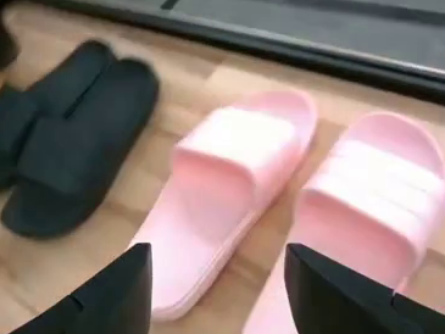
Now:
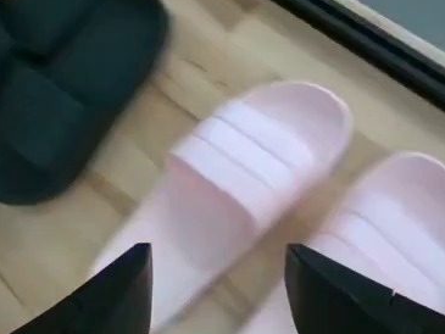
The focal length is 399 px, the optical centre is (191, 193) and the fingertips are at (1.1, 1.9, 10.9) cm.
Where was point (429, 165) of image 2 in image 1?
[387, 117]
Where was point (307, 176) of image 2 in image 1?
[293, 142]
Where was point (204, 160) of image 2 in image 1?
[206, 143]
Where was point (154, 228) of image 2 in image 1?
[165, 224]
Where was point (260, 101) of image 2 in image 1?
[242, 107]
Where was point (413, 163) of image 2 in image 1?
[375, 119]
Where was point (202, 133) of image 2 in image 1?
[202, 128]
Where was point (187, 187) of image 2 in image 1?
[194, 175]
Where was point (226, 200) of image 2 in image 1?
[231, 174]
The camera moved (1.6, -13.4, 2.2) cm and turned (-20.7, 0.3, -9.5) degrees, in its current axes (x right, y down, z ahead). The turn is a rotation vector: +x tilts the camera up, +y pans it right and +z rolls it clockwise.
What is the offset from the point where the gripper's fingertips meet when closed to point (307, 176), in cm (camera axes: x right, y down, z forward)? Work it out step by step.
In image 1: (293, 142)
Lens distortion: small
Corrected for the turn = (293, 142) rotated by (20.7, -0.3, 9.5) degrees = (323, 3)
Shift in y = 3 − 176 = -173 px
Pixels from centre = 3 − 193 = -190 px
Depth = (focal length × move down − pixels from centre × move ahead) / shift = (399 × (-13.4) − (-190) × 2.2) / (-173) = (-5346.6 − (-418)) / (-173) = -4928.6 / (-173) = 28.5 cm
Right of the camera = (x − centre x) × depth / focal length = (307 − 191) × 28.5 / 399 = 8.3 cm
Down from the camera = (y − centre y) × depth / focal length = (176 − 193) × 28.5 / 399 = -1.2 cm
From the fingertips = (right, down, depth) − fingertips = (8.3, -1.2, 28.5) − (1.1, 1.9, 10.9) = (7.2, -3.1, 17.6) cm
Would the fingertips close on that exact spot? no
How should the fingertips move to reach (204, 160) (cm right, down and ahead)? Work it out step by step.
In image 1: (206, 143)
Lens distortion: small
Corrected for the turn = (206, 143) rotated by (20.7, -0.3, 9.5) degrees = (228, -13)
Shift in y = -13 − 160 = -173 px
Pixels from centre = -13 − 193 = -206 px
Depth = (focal length × move down − pixels from centre × move ahead) / shift = (399 × (-13.4) − (-206) × 2.2) / (-173) = (-5346.6 − (-453.2)) / (-173) = -4893.4 / (-173) = 28.3 cm
Right of the camera = (x − centre x) × depth / focal length = (204 − 191) × 28.3 / 399 = 0.9 cm
Down from the camera = (y − centre y) × depth / focal length = (160 − 193) × 28.3 / 399 = -2.3 cm
From the fingertips = (right, down, depth) − fingertips = (0.9, -2.3, 28.3) − (1.1, 1.9, 10.9) = (-0.2, -4.2, 17.4) cm
Would the fingertips close on that exact spot? no
